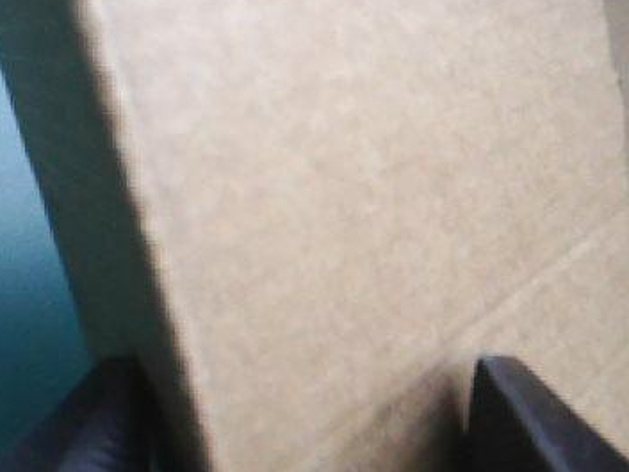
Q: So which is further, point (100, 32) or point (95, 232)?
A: point (95, 232)
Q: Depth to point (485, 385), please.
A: roughly 111 mm
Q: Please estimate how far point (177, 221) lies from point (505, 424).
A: roughly 44 mm
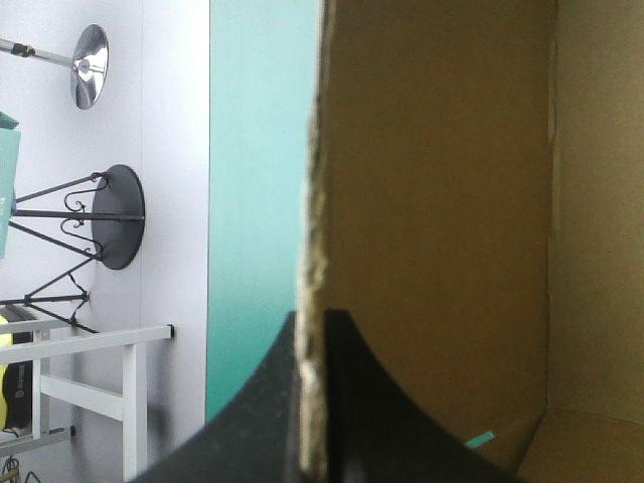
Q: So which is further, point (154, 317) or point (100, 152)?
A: point (100, 152)
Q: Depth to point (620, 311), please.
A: roughly 239 mm
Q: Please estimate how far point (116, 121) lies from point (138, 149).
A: roughly 247 mm
